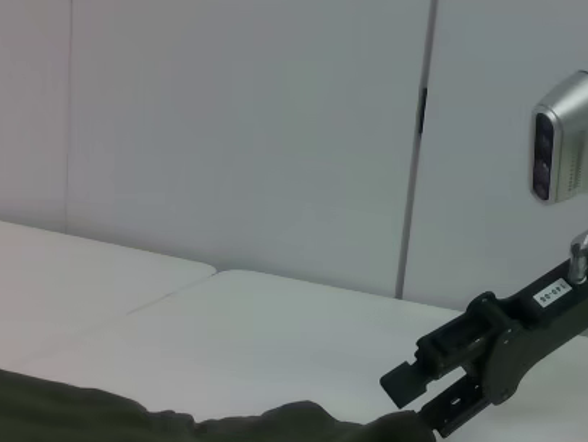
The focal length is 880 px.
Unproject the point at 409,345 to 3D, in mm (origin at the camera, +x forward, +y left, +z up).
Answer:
(717, -94, -102)

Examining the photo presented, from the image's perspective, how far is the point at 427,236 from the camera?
83.2 centimetres

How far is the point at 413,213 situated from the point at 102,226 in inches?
13.66

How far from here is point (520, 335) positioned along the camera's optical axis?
0.491 metres

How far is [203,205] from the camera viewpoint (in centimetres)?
91.6

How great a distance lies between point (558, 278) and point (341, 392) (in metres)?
0.179

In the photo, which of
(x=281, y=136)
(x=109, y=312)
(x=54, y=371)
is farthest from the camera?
(x=281, y=136)

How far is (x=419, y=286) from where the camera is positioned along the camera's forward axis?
84.3cm

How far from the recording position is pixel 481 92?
0.789 m

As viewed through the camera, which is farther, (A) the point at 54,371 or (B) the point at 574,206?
(B) the point at 574,206

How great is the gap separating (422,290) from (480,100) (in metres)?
0.188

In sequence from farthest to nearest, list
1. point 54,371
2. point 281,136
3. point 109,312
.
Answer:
1. point 281,136
2. point 109,312
3. point 54,371

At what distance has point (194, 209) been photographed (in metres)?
0.920

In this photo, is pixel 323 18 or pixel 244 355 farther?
pixel 323 18

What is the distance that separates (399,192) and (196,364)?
11.40 inches

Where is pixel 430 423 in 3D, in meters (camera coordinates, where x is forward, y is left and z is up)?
(0.519, -0.081, -0.120)

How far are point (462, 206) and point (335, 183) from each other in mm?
127

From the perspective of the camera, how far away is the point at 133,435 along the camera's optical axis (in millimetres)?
500

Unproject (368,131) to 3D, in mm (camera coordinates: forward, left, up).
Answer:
(834, -71, 85)

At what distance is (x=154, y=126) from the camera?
3.019 feet

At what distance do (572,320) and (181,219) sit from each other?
510mm

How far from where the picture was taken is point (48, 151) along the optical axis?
0.974 metres

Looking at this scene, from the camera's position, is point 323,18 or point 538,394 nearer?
point 538,394
